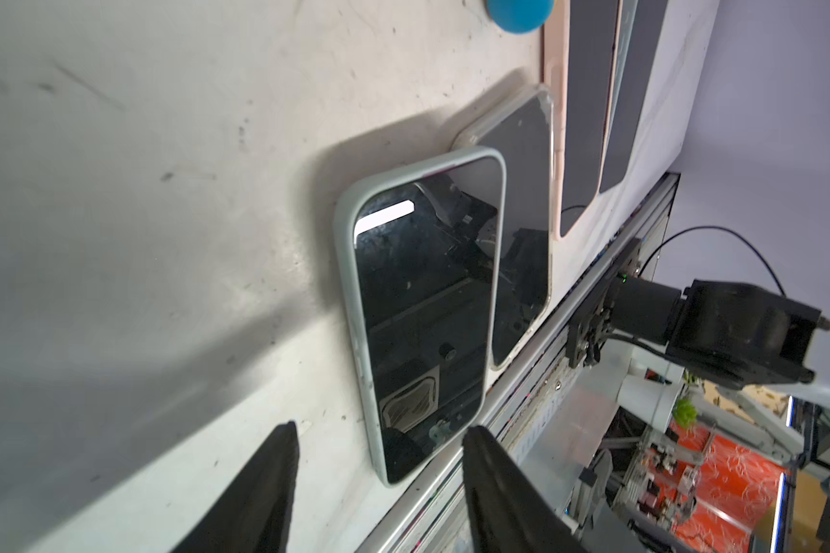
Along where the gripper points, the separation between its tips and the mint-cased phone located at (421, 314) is 4.8 cm.
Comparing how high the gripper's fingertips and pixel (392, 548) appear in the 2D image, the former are higher.
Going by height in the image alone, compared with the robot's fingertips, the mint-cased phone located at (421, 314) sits higher.
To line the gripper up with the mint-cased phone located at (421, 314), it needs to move 1.5 cm to the right.
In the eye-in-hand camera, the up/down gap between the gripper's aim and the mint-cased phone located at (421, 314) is 0.8 cm up.
